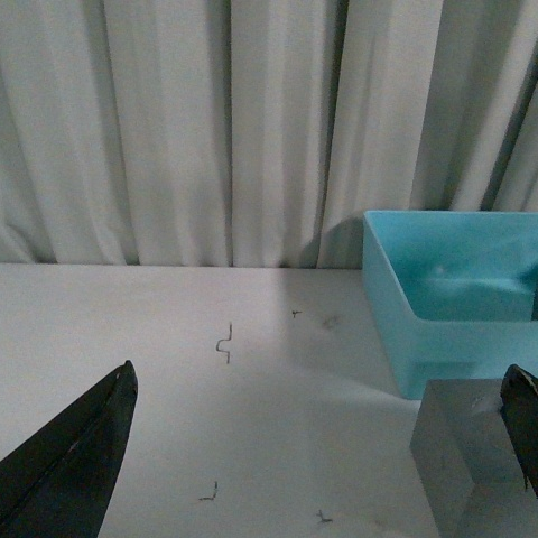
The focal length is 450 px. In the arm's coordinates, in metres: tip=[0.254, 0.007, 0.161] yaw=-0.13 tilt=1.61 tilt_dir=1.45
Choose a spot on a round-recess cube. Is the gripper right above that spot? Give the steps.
Round-recess cube: at (465, 454)
Spot straight below the gripper: below the picture
Error right in the picture: about 0.122 m
Error up in the picture: about 0.118 m
Picture right, in the arm's axes = (cos(yaw), sin(yaw)) = (cos(-0.13), sin(-0.13)) = (0.992, -0.130)
Picture up, in the arm's axes = (-sin(yaw), cos(yaw)) = (0.130, 0.992)
Move = error right * picture right + error up * picture up = 0.122 * (0.992, -0.130) + 0.118 * (0.130, 0.992) = (0.136, 0.101) m
New position = tip + move = (0.254, 0.007) + (0.136, 0.101) = (0.390, 0.108) m
Length of the move = sqrt(0.136^2 + 0.101^2) = 0.169 m
Lined up (within 0.02 m)? 0.169 >= 0.02, so no
